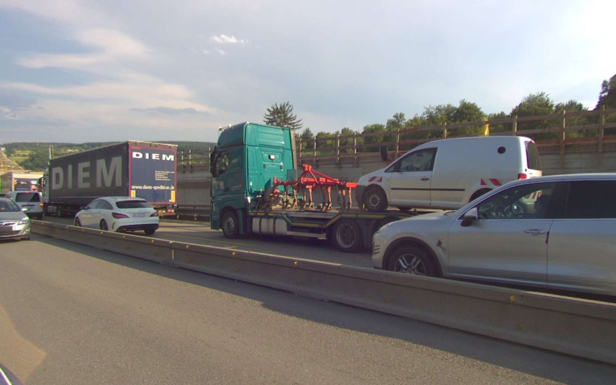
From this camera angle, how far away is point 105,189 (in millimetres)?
20814

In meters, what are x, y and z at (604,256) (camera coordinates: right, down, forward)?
(3.10, 0.65, 4.01)

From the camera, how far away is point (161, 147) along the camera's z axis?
65.9 ft

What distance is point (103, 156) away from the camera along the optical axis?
21145 millimetres

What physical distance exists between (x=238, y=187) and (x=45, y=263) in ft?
18.3

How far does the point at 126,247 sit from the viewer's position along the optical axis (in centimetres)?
976

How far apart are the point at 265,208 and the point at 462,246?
26.7 feet

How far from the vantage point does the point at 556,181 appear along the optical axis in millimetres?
4546

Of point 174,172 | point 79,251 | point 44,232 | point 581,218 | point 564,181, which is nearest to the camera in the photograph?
point 581,218

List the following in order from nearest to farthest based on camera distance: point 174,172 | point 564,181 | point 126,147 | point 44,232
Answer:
1. point 564,181
2. point 44,232
3. point 126,147
4. point 174,172

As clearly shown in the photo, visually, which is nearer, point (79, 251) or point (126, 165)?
point (79, 251)

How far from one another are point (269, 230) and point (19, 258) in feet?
20.3

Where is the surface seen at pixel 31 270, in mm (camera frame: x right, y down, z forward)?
(-5528, 1520, 7864)

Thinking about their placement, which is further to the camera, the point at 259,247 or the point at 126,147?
the point at 126,147

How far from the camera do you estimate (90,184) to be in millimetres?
22424

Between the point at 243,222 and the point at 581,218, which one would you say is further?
the point at 243,222

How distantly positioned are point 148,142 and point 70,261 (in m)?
11.5

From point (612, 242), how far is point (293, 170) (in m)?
9.77

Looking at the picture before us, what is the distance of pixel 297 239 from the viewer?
35.9 feet

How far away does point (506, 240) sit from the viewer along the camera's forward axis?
4624 mm

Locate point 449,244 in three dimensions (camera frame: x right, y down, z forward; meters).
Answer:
(1.92, 0.68, 5.23)

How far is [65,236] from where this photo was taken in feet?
43.2

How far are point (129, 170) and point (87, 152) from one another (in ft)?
19.1
